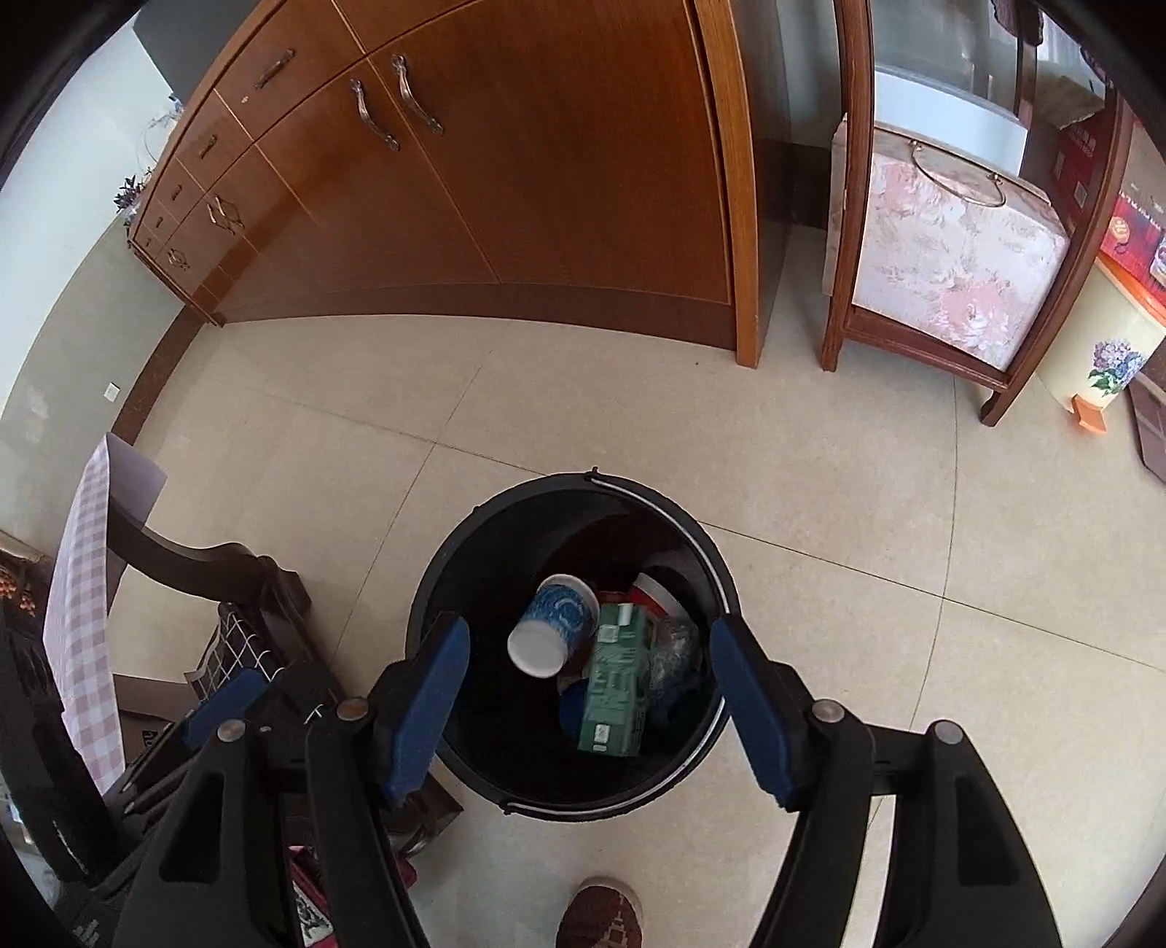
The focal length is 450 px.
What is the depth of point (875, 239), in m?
0.37
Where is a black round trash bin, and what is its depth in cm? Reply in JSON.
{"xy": [438, 584], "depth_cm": 32.7}
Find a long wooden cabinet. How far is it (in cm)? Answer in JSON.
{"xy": [511, 183], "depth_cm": 45.6}
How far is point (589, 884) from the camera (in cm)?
37.3
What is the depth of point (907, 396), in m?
0.51
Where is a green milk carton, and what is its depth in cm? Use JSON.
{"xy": [616, 679], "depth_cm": 36.5}
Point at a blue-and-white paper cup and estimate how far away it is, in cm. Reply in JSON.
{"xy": [554, 624], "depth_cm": 38.3}
